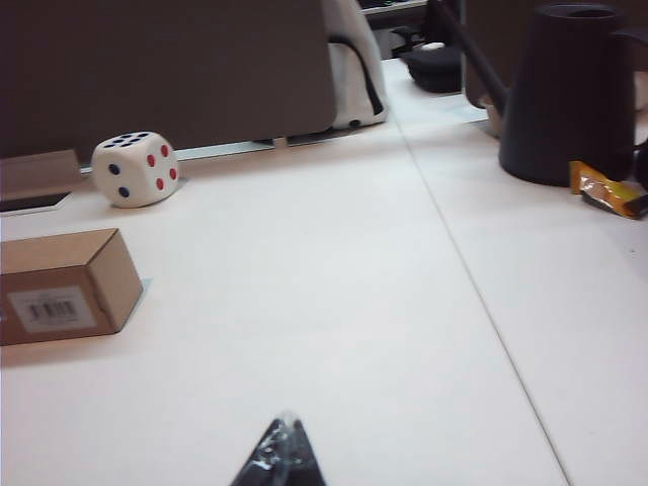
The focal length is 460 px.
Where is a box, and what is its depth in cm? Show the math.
Location: (68, 286)
Edges: (62, 235), (73, 337)
Span in the image = sqrt((73 - 62)^2 + (337 - 235)^2) = 103 px
Actual span ≈ 8.7 cm
Distance = focal length * actual span / span in the image = 460 * 8.7 / 103 = 38.9 cm
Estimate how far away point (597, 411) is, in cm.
25.9
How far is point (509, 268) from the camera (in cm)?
38.7
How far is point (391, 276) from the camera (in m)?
0.398
